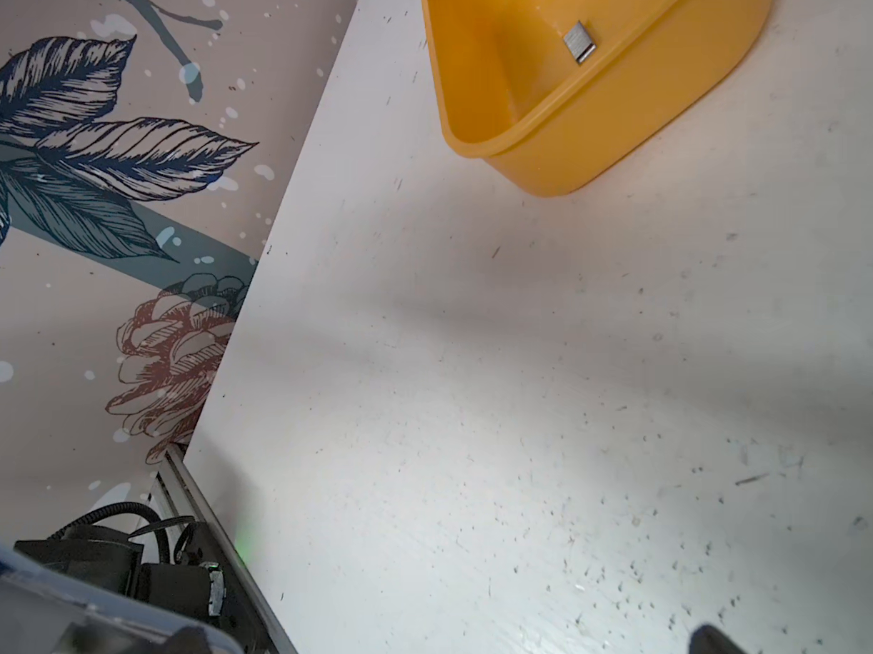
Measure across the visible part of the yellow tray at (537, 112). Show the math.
True size ~ 15.7 cm
Opposite edges: (433, 74), (724, 74)
Apparent size = 724 - 433 = 291 px
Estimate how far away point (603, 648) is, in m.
0.194
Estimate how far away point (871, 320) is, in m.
0.163
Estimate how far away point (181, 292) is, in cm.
64.8
